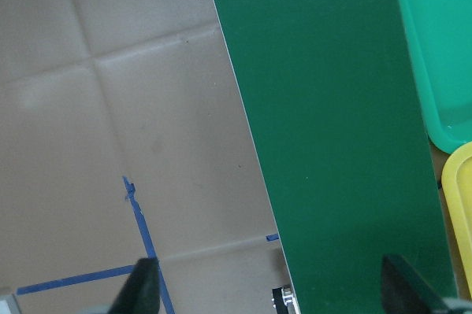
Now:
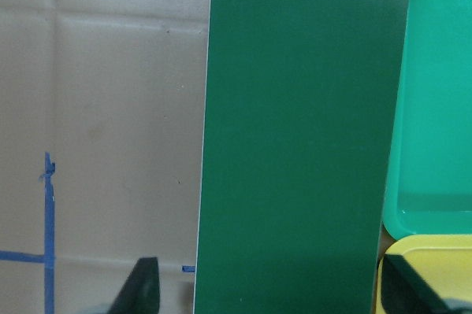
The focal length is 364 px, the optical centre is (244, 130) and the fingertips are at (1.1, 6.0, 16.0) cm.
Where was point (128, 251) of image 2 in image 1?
[216, 238]
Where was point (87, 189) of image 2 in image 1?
[165, 196]
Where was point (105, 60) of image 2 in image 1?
[145, 84]
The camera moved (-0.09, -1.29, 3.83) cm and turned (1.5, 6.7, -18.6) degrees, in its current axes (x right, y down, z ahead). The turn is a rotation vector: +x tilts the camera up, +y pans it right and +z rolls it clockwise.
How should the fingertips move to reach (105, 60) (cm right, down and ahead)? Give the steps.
In image 1: (145, 84)
Lens distortion: small
Corrected for the turn = (145, 84) rotated by (-1.5, -6.7, 18.6) degrees = (118, 55)
Parallax in x = 118 - 105 = 13 px
Pixels from centre = 118 - 244 = -126 px
Depth = (focal length * move right - pixels from centre * move ahead) / parallax = (364 * (-0.09) - (-126) * 3.83) / 13 = (-32.76 - (-482.58)) / 13 = 449.82 / 13 = 34.6 cm
Right of the camera = (x - centre x) * depth / focal length = (105 - 244) * 34.6 / 364 = -13.2 cm
Down from the camera = (y - centre y) * depth / focal length = (60 - 130) * 34.6 / 364 = -6.7 cm
Offset = (right, down, depth) - fingertips = (-13.2, -6.7, 34.6) - (1.1, 6.0, 16.0) = (-14.3, -12.7, 18.6) cm
Would closing now pinch that exact spot? no
